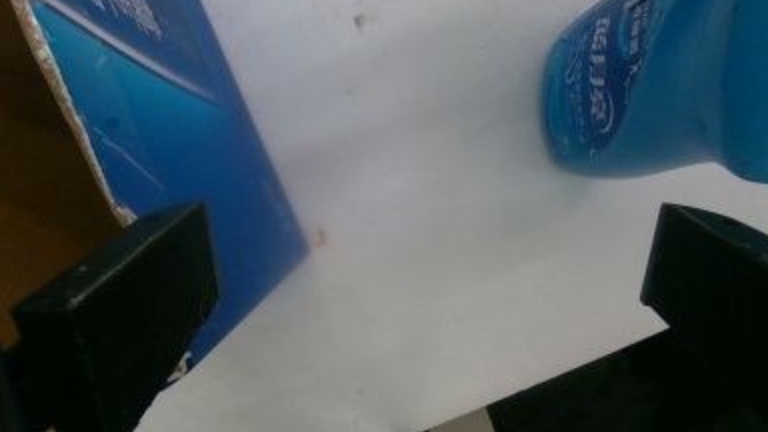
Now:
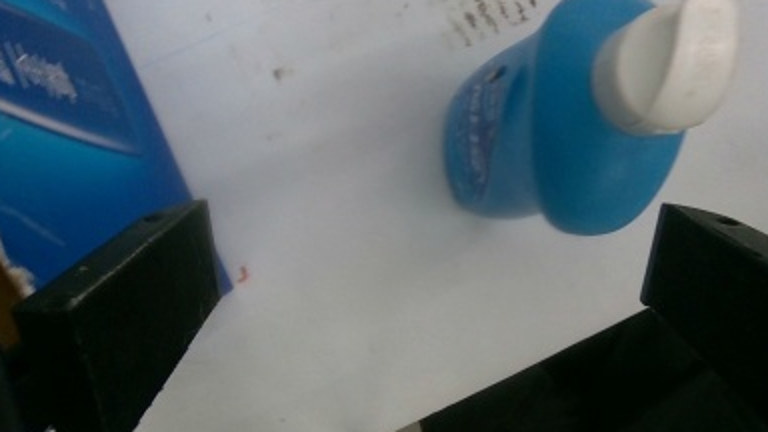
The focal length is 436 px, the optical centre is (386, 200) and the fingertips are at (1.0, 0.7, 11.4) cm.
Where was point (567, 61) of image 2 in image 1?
out of view
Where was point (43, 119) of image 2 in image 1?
[134, 52]
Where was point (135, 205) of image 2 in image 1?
[223, 158]
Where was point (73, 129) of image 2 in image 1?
[162, 68]
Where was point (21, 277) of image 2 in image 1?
[126, 216]
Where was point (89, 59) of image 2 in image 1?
out of view
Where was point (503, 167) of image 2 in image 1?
[648, 107]
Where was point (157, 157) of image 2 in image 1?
[235, 111]
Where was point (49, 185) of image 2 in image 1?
[144, 122]
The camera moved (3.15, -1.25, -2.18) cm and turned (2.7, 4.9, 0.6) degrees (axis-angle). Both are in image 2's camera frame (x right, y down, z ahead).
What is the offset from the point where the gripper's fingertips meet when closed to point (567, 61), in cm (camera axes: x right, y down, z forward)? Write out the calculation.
Match in image 1: out of view, so can't triangulate
Depth ~ 13.2 cm
Right of the camera = (x - centre x) * depth / focal length = (567 - 386) * 13.2 / 436 = 5.5 cm
Down from the camera = (y - centre y) * depth / focal length = (61 - 200) * 13.2 / 436 = -4.2 cm
Offset = (right, down, depth) - fingertips = (5.5, -4.2, 13.2) - (1.0, 0.7, 11.4) = (4.5, -4.9, 1.8) cm
Between the fingers? no
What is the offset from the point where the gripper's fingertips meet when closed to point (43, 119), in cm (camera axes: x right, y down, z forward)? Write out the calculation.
Match in image 1: (134, 52)
Lens distortion: small
Without the rotation = (134, 52) rotated by (-2.7, -4.9, -0.6) degrees = (84, 70)
Disparity in y = 70 - 119 = -49 px
Pixels from centre = 70 - 200 = -130 px
Depth = (focal length * move down - pixels from centre * move ahead) / disparity = (436 * (-1.25) - (-130) * (-2.18)) / (-49) = (-545 - 283.4) / (-49) = -828.4 / (-49) = 16.9 cm
Right of the camera ~ -13.5 cm
Down from the camera ~ -3.2 cm
Offset = (right, down, depth) - fingertips = (-13.5, -3.2, 16.9) - (1.0, 0.7, 11.4) = (-14.5, -3.9, 5.5) cm
Between the fingers? no
